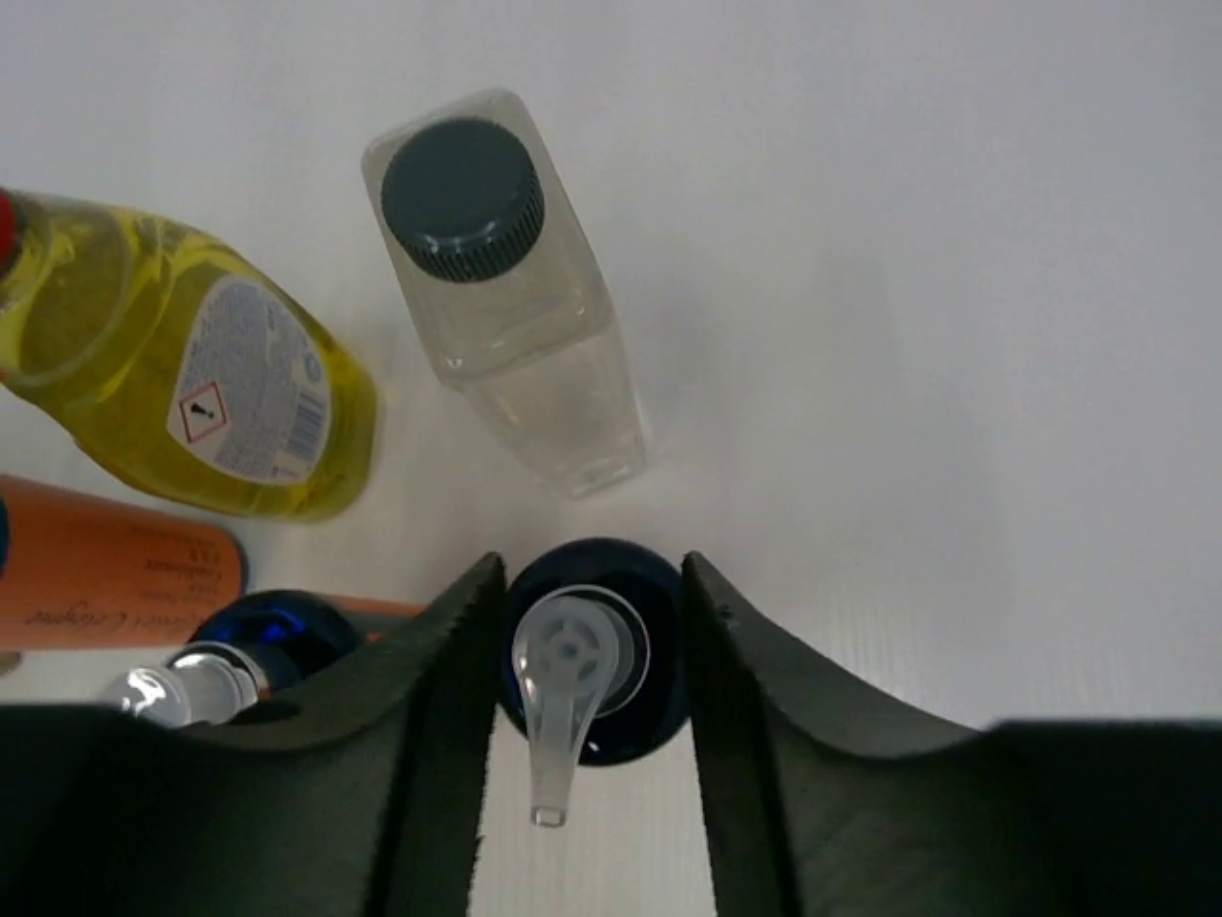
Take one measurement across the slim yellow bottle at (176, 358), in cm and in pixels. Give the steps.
Actual size ≈ 8.4 cm
Endpoints: (144, 490), (207, 236)
Size in the image = √((207 - 144)² + (490 - 236)²) = 262 px
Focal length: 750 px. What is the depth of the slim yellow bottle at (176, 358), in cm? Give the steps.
Distance from the camera = focal length × actual size / size in the image = 750 × 8.4 / 262 = 24.0 cm
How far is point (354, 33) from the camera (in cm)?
39.9
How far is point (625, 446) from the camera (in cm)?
27.5
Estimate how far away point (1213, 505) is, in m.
0.301
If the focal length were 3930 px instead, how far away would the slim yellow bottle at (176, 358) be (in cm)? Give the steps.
Distance from the camera = focal length × actual size / size in the image = 3930 × 8.4 / 262 = 126.0 cm
